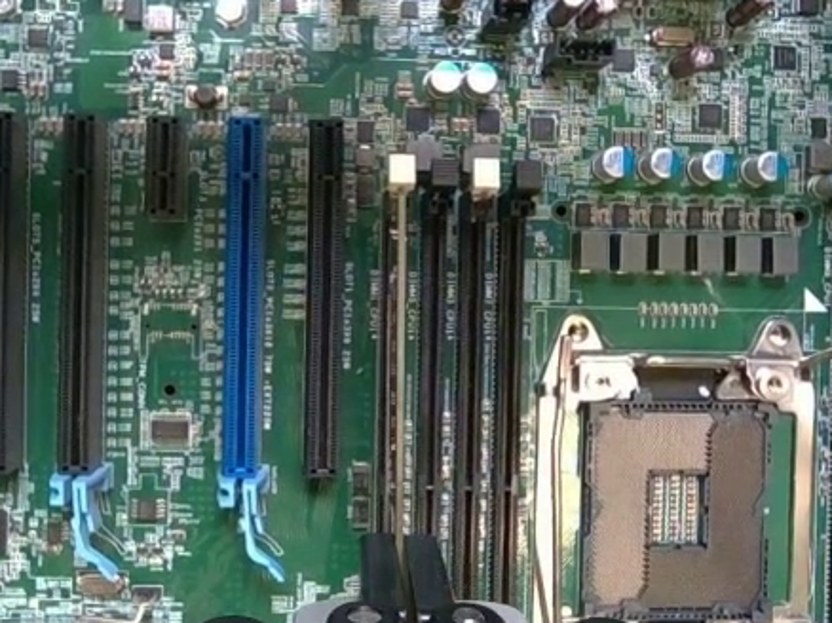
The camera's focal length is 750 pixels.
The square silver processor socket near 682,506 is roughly 5 centimetres across.
